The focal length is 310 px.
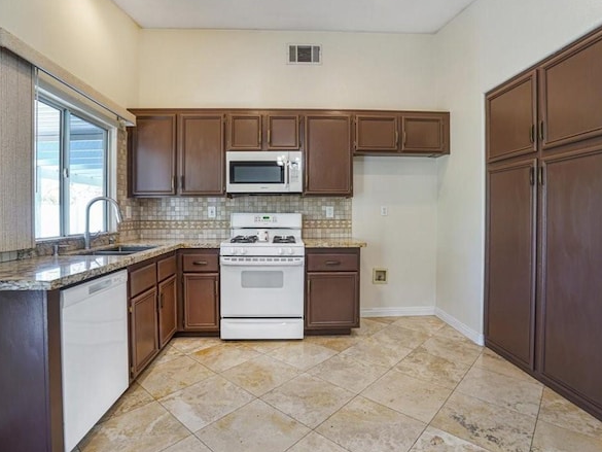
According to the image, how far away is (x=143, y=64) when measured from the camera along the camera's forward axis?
333 centimetres

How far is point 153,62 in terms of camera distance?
11.0 ft

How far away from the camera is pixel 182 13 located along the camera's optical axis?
3.07 metres

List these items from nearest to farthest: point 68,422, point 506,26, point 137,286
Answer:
1. point 68,422
2. point 137,286
3. point 506,26

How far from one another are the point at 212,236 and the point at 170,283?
826 mm

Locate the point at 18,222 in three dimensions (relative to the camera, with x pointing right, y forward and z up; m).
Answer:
(-1.58, 1.73, 0.02)

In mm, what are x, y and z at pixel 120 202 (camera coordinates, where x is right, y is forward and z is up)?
(-1734, 2997, 226)

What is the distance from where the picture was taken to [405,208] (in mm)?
3538

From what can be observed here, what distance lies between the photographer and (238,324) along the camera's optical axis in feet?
9.21

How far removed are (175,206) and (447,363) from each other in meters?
2.96

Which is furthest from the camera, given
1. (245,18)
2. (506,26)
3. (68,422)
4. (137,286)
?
(245,18)

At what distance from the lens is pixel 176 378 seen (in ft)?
7.16

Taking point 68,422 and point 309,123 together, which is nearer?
point 68,422

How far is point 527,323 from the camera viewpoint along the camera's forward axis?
2.28 meters

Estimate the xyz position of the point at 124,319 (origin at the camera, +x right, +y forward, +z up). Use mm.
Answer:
(-1086, 1896, -575)

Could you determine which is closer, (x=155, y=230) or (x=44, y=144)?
(x=44, y=144)

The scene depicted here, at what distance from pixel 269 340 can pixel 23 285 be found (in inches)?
77.1

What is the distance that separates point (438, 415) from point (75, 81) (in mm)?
3178

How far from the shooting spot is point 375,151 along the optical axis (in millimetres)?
3207

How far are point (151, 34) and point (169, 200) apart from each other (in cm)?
175

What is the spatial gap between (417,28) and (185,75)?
8.24 feet

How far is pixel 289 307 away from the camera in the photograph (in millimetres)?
2839

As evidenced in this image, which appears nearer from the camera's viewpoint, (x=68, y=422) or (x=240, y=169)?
(x=68, y=422)
